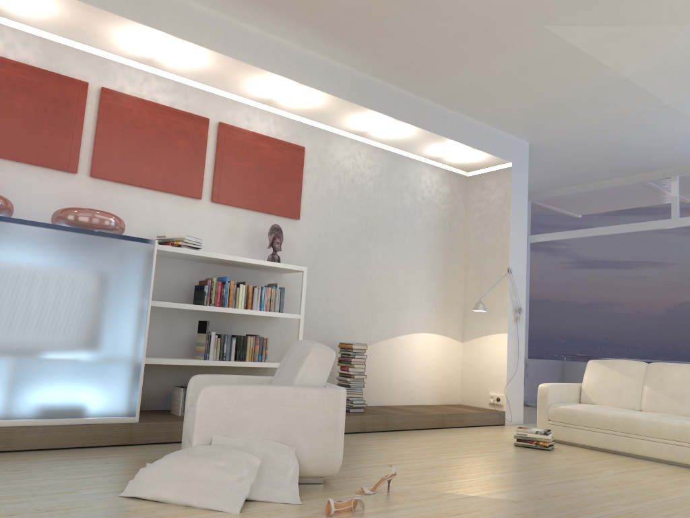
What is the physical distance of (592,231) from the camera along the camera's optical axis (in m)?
9.34

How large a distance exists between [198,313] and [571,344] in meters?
9.88

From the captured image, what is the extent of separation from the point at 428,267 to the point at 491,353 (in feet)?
4.31

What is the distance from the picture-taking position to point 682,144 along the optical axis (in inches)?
296

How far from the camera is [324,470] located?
355cm

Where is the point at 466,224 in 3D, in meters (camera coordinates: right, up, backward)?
(1.63, 0.46, -8.00)

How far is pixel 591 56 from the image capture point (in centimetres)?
546

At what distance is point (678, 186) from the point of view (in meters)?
8.43

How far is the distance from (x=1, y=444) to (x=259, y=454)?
6.13ft

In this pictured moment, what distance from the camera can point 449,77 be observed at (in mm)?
6081

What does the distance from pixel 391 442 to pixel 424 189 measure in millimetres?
3395

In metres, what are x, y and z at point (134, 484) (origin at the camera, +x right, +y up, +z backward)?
(-1.11, -1.18, -3.14)

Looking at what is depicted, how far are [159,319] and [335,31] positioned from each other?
301 cm

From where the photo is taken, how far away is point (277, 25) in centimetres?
527

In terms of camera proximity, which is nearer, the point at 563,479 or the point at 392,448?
the point at 563,479

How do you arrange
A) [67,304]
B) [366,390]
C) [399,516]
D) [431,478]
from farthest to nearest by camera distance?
1. [366,390]
2. [67,304]
3. [431,478]
4. [399,516]

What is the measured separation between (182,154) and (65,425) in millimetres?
2577

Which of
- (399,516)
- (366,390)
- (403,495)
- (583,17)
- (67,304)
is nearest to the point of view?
(399,516)

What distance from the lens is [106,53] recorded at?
17.1 ft

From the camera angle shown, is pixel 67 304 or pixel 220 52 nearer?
pixel 67 304

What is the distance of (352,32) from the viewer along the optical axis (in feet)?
17.4

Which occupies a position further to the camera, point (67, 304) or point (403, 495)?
point (67, 304)

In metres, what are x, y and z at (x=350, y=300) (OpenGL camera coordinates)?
(0.06, -0.46, -6.70)
